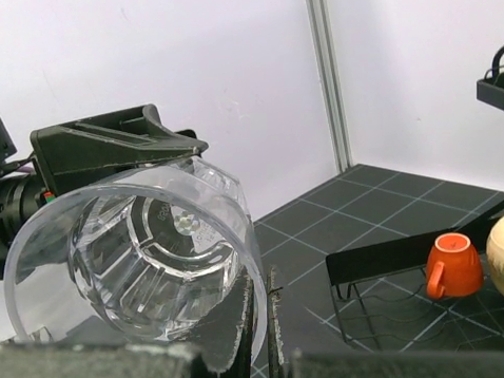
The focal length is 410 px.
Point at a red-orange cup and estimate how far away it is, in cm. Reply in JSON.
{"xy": [452, 265], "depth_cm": 46.4}
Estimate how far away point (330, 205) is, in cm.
81.1
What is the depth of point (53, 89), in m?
0.620
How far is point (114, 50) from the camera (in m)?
0.654
